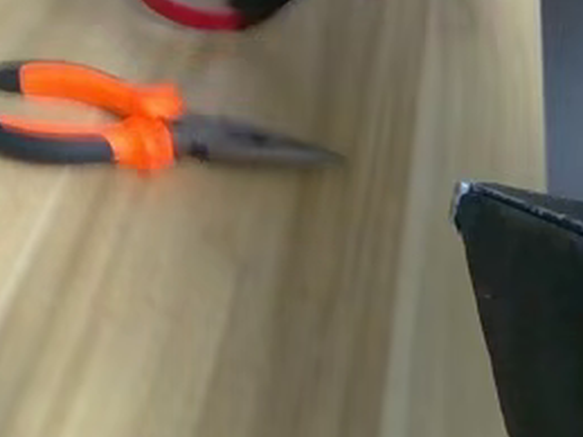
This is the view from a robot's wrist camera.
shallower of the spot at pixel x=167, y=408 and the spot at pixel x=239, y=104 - the spot at pixel x=167, y=408
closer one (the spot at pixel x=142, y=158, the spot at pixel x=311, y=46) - the spot at pixel x=142, y=158
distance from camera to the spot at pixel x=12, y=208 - 34 centimeters
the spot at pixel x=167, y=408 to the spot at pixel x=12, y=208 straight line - 11 centimeters
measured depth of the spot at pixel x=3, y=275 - 32 centimeters
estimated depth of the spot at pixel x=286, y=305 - 33 centimeters
